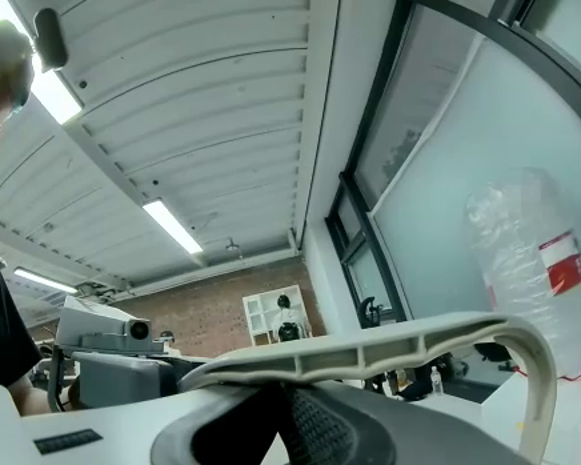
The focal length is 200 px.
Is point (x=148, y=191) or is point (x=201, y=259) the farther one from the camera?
Point (x=201, y=259)

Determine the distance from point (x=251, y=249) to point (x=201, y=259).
0.93 metres

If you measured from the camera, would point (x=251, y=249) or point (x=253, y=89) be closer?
Point (x=253, y=89)

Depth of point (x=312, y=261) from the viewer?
3.21 metres

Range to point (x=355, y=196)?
2.08 metres

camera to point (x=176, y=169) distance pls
1.88 metres

